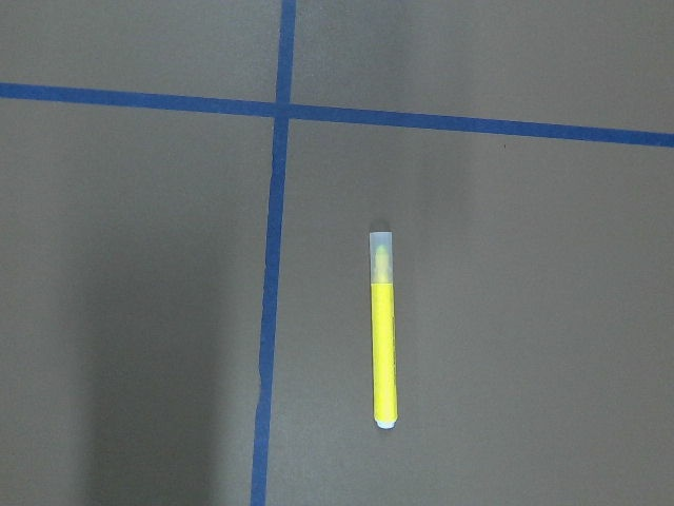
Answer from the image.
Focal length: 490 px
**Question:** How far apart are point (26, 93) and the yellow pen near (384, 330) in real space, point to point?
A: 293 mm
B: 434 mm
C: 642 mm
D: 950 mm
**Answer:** A

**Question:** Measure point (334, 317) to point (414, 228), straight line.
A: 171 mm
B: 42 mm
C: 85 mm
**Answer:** C

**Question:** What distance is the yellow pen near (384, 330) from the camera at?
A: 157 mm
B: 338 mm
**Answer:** B

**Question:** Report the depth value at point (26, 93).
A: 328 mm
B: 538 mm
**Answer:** A

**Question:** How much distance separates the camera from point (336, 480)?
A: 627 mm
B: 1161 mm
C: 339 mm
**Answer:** C

